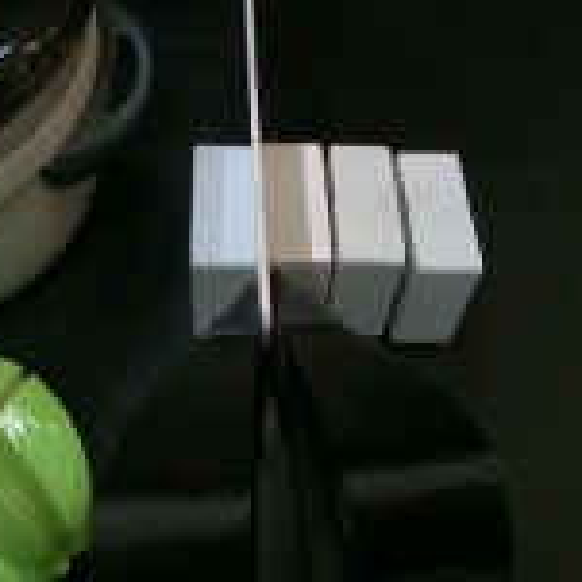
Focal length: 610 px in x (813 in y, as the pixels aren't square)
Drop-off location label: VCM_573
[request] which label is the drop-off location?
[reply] The drop-off location is labelled VCM_573.
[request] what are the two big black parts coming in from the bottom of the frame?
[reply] They look like the robot gripper's fingers.
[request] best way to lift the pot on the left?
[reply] By its handles, kept level.
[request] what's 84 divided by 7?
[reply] 84 divided by 7 is 12.
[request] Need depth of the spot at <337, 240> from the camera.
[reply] 19.1 centimetres
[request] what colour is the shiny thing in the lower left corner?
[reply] It's bright green.
